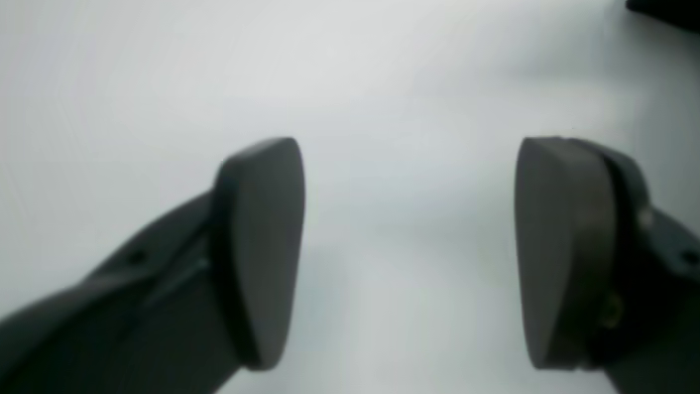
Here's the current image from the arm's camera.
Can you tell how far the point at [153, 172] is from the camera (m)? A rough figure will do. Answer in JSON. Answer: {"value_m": 0.24}
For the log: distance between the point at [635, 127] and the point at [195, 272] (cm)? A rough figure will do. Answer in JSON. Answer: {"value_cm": 17}
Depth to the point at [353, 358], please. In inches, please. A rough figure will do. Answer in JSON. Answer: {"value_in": 8}
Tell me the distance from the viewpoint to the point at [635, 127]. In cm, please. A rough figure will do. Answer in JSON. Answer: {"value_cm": 19}
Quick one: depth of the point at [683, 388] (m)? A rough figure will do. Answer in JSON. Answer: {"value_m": 0.07}
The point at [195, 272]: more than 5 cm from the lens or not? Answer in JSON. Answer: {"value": true}
